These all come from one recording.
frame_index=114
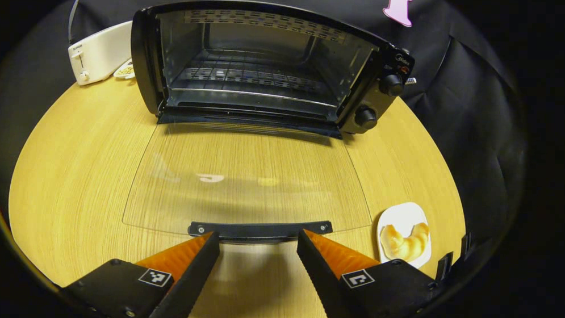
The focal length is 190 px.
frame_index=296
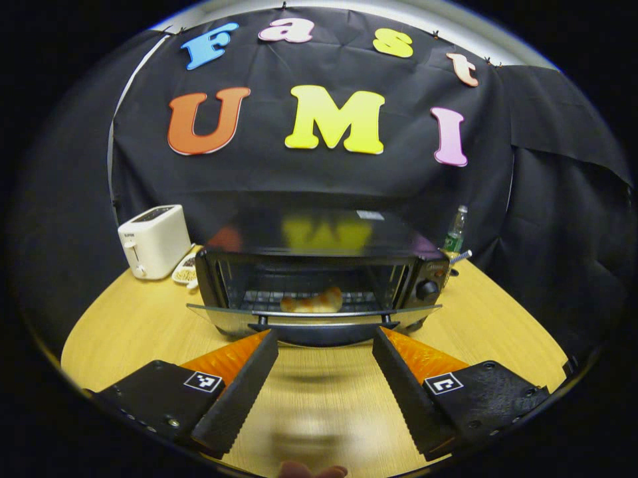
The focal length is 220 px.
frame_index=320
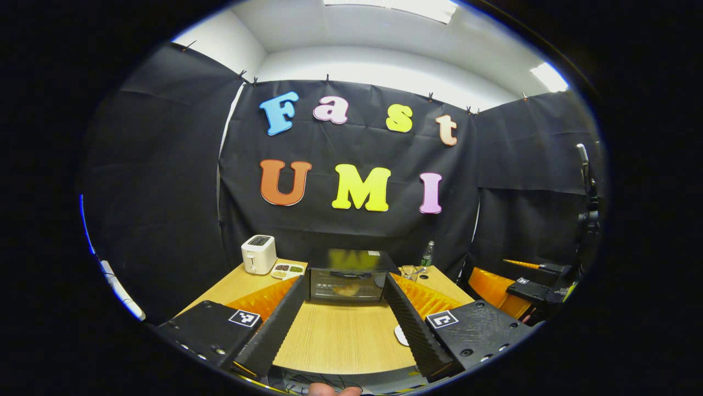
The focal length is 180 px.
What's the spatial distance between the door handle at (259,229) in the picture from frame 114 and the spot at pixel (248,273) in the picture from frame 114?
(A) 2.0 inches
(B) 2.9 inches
(A) 2.0 inches
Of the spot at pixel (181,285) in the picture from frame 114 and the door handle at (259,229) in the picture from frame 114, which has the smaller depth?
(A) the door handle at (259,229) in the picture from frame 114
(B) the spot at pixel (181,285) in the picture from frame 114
(B) the spot at pixel (181,285) in the picture from frame 114
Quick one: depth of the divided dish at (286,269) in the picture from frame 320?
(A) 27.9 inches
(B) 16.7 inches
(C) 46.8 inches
(A) 27.9 inches
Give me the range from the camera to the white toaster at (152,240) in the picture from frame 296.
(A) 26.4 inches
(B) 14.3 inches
(B) 14.3 inches
